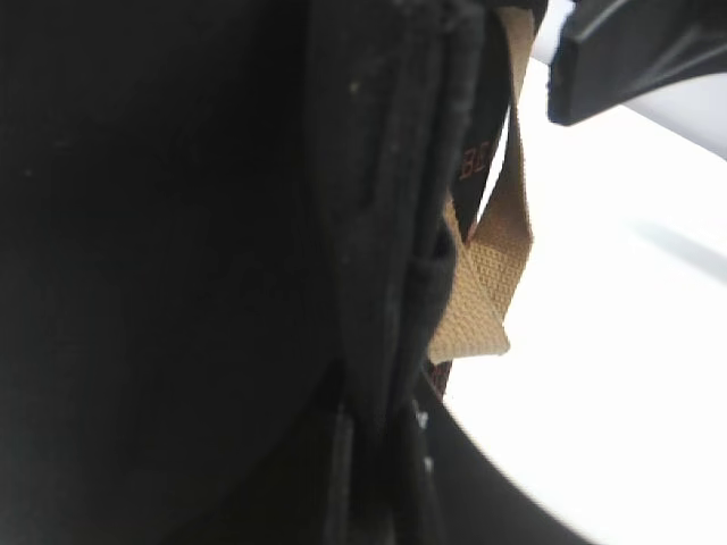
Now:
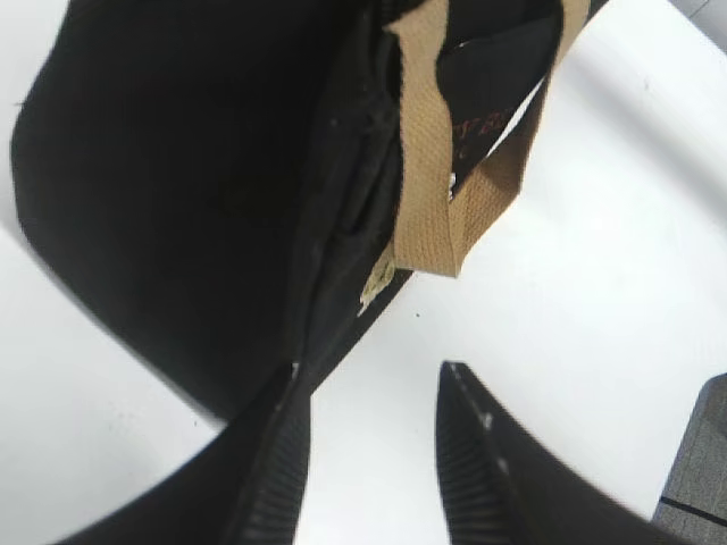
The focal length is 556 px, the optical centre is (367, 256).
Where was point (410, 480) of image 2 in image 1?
out of view
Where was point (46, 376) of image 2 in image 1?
out of view
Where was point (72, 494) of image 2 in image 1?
out of view
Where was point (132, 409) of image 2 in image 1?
out of view
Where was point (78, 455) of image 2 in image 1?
out of view
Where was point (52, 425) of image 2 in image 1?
out of view
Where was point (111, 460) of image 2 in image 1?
out of view
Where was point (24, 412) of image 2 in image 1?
out of view
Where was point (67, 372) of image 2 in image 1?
out of view
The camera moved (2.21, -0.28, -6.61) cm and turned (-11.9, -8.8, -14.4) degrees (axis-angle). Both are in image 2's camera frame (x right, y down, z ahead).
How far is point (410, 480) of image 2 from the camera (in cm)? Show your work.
Same point in image 1: out of view, so can't triangulate
Estimated depth ~ 21.0 cm
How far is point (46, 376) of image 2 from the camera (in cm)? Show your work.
Same point in image 1: out of view, so can't triangulate
Estimated depth ~ 17.9 cm
